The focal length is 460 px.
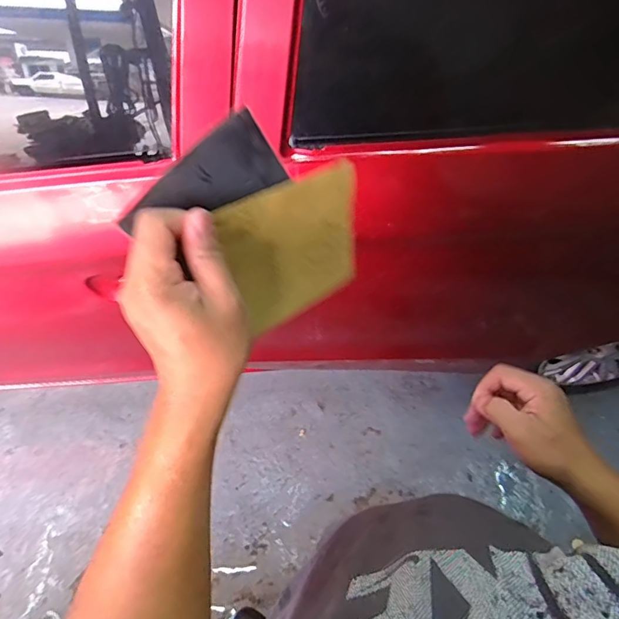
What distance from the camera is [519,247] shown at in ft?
3.61

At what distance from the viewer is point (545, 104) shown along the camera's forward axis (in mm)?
980

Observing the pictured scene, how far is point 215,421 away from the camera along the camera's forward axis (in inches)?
12.39

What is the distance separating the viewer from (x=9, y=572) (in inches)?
50.75

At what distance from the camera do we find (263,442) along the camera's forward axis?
4.876ft

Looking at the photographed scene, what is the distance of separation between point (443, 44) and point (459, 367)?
0.82 metres

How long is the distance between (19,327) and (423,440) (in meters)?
1.44

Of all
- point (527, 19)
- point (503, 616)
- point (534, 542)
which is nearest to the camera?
point (503, 616)

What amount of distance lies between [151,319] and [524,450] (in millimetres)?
364

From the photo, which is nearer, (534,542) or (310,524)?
(534,542)

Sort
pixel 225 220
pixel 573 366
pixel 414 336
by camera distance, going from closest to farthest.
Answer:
pixel 225 220
pixel 414 336
pixel 573 366

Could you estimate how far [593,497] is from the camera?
42.4cm

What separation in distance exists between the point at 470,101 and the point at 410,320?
0.56 meters

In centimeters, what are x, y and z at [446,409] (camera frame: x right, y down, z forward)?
(47.1, 34.6, 159.0)

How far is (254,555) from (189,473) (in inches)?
45.83

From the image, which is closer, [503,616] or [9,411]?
[503,616]

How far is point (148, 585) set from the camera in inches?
11.60

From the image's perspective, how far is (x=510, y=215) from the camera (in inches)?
40.44

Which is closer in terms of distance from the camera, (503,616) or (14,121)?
(503,616)

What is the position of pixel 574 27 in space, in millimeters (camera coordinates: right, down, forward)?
(418, -445, 727)

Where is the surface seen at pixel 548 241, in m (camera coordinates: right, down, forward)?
(0.538, -0.154, 1.039)

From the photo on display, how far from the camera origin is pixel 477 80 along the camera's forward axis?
1.05 meters

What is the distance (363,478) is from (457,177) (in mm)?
938
